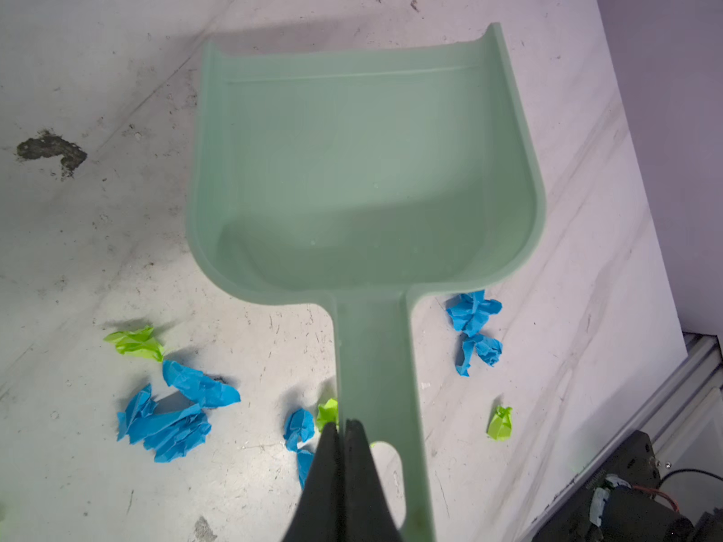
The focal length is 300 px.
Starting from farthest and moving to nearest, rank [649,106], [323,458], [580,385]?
[649,106] → [580,385] → [323,458]

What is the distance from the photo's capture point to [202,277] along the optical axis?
0.670 ft

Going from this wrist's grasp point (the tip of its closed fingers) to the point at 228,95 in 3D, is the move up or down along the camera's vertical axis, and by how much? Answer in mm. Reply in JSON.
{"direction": "up", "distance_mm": 131}

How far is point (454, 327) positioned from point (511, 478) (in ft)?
0.53

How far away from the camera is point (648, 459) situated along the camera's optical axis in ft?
1.29

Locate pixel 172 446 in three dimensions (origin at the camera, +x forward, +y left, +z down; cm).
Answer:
(18.5, 11.9, 10.3)

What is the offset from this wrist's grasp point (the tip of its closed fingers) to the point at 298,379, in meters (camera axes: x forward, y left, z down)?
(0.135, 0.042, 0.027)

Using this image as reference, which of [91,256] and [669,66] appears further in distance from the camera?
[669,66]

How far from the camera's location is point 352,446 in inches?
3.22

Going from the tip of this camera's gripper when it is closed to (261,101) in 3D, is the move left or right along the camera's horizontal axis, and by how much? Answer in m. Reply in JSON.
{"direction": "left", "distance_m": 0.043}

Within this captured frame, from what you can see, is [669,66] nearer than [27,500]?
No

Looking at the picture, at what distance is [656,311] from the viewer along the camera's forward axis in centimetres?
42.5

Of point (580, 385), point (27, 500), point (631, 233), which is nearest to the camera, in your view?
point (27, 500)

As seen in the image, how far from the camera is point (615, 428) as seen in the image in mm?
384

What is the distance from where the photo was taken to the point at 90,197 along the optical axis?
17.9 centimetres

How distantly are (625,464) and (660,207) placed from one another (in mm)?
344

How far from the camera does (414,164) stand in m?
0.15

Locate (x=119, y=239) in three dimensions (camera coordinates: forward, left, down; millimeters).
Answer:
(185, 154, -19)

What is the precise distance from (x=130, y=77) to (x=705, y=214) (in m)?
0.67

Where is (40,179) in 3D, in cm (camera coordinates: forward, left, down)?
(16.9, 19.0, -5.1)

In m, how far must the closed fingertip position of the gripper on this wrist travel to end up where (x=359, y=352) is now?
0.03

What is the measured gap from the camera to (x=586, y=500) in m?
0.35

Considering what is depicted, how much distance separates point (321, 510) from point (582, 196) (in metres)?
0.43

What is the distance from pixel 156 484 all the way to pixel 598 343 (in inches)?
17.77

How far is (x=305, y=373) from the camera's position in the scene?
0.23 metres

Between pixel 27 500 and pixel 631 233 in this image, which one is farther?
pixel 631 233

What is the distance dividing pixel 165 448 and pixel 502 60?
27.1 cm
